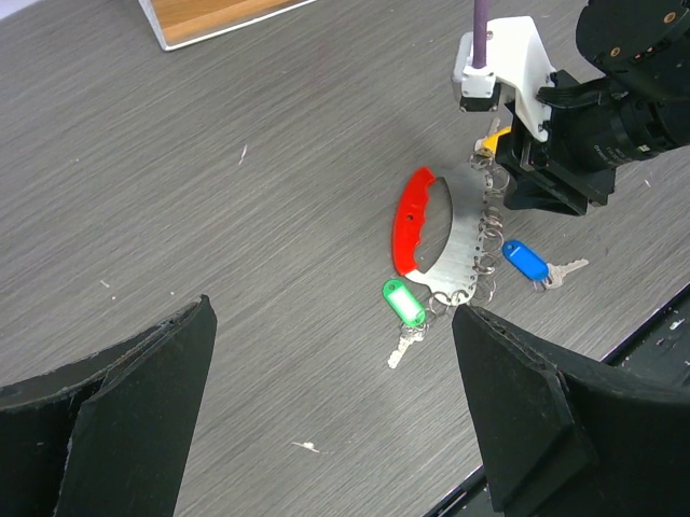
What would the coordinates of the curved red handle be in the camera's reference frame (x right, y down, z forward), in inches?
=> (2.4, -1.4, 16.2)
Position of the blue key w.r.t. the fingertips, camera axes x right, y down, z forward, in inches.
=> (7.0, -0.6, 10.0)
